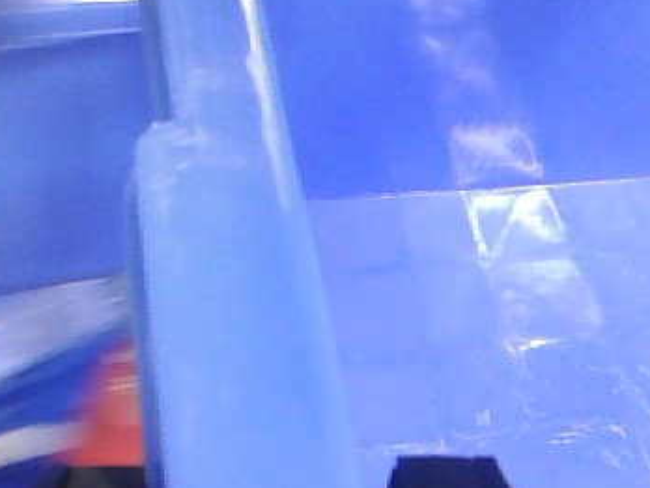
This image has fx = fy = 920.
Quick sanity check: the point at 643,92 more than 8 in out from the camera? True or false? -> true
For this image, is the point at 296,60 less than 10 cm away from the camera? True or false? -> false
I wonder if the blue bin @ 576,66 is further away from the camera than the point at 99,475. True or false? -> true
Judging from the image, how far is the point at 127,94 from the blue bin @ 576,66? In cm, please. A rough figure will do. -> About 16 cm apart.
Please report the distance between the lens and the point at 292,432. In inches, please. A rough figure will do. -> That's 4 in.
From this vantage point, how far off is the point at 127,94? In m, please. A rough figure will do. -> Approximately 0.34 m.
